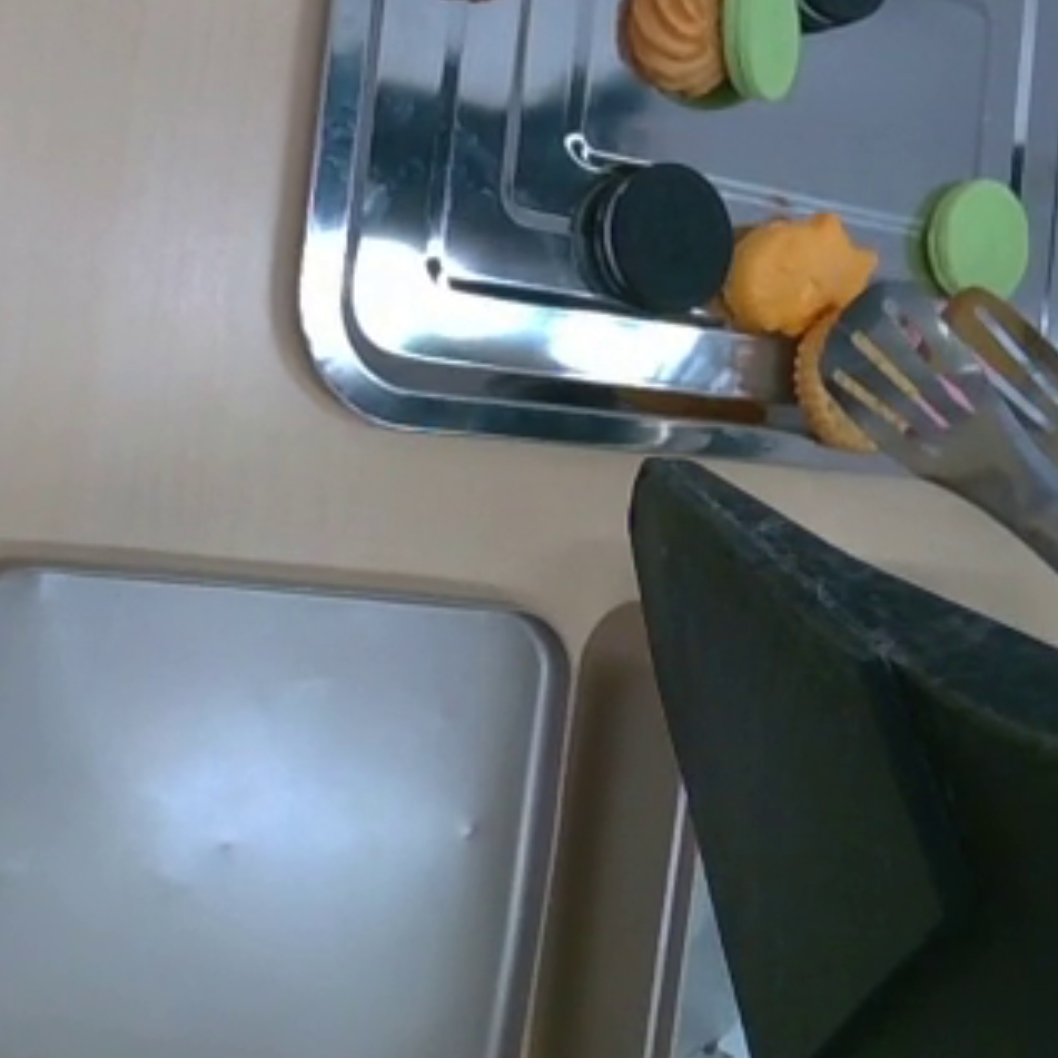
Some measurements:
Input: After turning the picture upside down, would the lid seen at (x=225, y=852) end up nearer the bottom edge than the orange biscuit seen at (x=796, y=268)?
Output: no
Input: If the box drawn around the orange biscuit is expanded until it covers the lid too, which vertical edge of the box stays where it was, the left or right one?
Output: right
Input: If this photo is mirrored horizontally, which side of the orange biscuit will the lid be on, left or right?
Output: right
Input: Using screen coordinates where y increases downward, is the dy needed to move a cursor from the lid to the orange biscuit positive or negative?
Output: negative
